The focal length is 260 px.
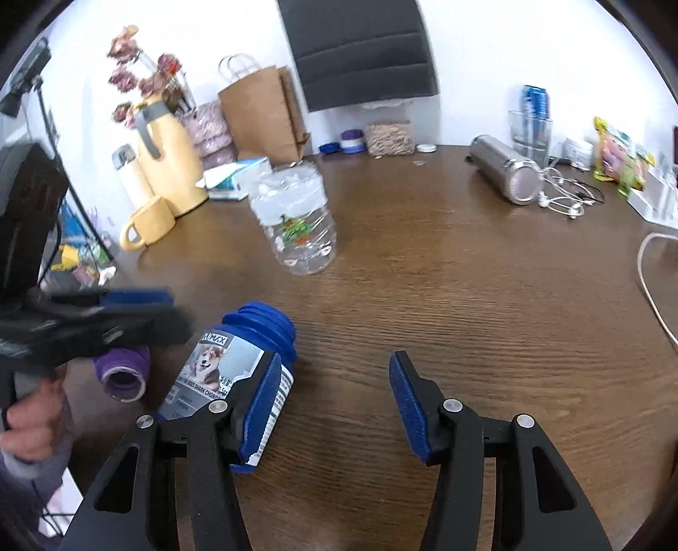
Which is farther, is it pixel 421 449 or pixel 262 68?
pixel 262 68

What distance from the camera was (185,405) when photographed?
109 millimetres

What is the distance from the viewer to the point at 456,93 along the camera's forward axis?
39.6 centimetres

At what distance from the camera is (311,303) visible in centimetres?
22.2

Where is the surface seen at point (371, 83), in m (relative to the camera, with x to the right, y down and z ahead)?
(0.063, -0.355, 0.349)

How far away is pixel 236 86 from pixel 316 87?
0.253 meters

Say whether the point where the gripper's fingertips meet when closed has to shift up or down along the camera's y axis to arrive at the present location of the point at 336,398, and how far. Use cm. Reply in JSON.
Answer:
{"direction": "down", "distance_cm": 3.4}

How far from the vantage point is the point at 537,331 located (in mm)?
148

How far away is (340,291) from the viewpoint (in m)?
0.224

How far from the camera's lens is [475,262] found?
21.2cm

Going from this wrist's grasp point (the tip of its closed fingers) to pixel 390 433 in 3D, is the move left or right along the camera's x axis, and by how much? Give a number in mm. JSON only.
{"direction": "right", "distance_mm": 31}

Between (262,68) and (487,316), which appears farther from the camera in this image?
(262,68)

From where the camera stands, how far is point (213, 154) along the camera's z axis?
583 millimetres

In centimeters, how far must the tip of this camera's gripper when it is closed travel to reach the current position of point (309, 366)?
5.5

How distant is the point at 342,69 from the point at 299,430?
0.519 metres

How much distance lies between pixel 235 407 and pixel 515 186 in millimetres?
352

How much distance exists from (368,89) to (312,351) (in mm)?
437

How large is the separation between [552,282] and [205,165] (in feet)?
2.466

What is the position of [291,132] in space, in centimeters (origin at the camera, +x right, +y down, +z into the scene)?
(-10.1, -36.0, 52.2)

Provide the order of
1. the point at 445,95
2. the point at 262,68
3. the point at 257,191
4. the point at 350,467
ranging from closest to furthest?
1. the point at 350,467
2. the point at 257,191
3. the point at 445,95
4. the point at 262,68

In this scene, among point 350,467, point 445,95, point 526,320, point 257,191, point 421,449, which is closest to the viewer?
point 421,449

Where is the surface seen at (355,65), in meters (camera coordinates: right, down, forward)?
(0.036, -0.387, 0.332)

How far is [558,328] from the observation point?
143 millimetres

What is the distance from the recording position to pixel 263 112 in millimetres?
499

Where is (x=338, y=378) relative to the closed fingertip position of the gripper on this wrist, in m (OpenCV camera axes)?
(0.001, 0.024, 0.037)

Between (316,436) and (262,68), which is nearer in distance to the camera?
(316,436)

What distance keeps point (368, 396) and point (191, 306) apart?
0.705 ft
